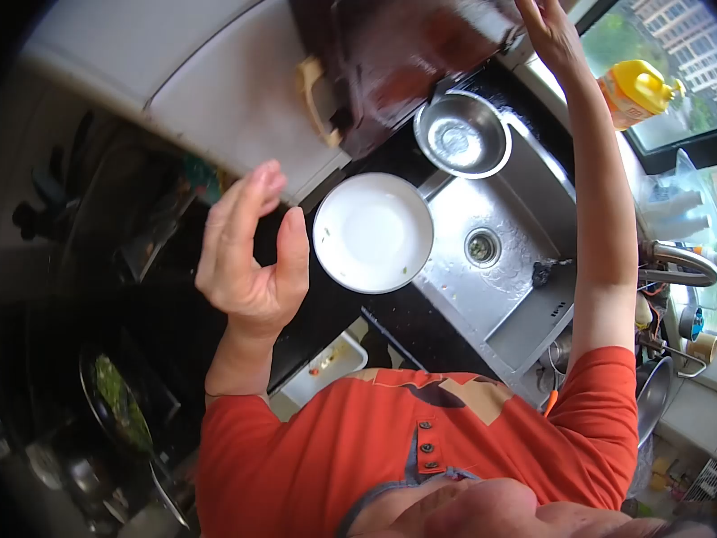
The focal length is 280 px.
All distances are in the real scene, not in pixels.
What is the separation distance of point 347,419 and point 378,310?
0.25 metres

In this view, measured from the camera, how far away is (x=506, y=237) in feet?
2.21

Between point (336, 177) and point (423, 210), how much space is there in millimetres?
157

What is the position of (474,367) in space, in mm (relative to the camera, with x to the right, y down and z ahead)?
(230, 196, 489)

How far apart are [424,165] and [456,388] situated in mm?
402

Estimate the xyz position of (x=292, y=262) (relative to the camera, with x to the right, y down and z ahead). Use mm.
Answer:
(-41, -4, 169)

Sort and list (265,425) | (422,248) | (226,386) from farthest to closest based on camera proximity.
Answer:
1. (422,248)
2. (226,386)
3. (265,425)

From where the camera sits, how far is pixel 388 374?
1.142 feet

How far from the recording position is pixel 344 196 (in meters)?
0.46

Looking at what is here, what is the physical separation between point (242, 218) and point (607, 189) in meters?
0.30

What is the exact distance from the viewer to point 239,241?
14.2 centimetres

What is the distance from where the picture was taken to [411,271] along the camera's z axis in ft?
1.52

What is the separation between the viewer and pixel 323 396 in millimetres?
322

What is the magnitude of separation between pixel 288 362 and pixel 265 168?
0.47m

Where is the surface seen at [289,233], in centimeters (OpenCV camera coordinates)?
(-4.1, -2.1, 16.0)

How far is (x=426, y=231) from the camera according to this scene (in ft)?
1.48

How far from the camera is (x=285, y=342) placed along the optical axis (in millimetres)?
522

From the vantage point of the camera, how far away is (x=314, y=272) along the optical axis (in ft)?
1.65

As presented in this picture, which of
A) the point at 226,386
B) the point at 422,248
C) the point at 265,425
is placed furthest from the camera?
the point at 422,248

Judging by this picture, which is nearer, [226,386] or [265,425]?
[265,425]

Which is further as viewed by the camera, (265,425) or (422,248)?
(422,248)

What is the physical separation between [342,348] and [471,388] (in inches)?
16.91
